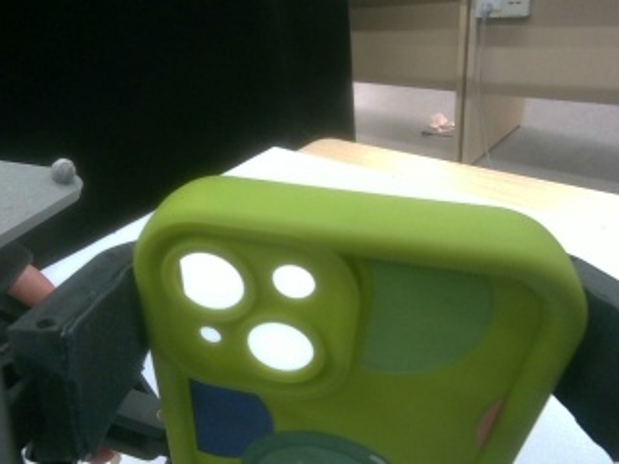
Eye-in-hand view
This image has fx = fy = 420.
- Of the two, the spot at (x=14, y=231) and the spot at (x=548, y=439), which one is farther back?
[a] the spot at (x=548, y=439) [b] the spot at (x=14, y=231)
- [a]
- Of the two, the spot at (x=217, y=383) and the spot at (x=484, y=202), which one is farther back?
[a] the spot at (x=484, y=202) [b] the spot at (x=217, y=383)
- [a]
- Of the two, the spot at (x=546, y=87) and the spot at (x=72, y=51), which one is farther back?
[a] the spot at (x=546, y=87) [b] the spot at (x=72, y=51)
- [a]
